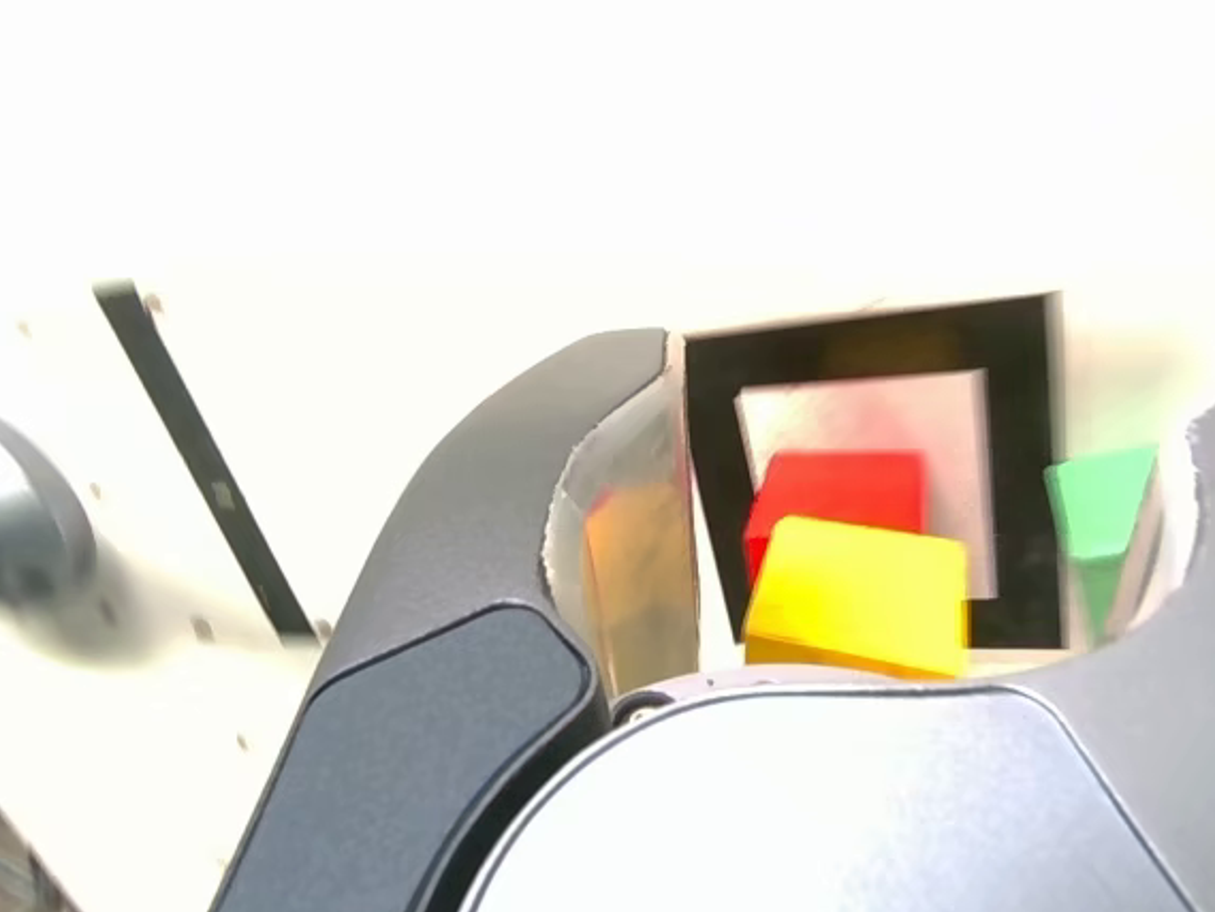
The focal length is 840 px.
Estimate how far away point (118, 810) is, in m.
0.44
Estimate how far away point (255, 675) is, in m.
0.34
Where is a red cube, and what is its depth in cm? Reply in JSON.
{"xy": [859, 488], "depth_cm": 21.1}
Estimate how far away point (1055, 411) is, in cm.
20.3
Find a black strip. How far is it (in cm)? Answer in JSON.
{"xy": [118, 297], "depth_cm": 26.9}
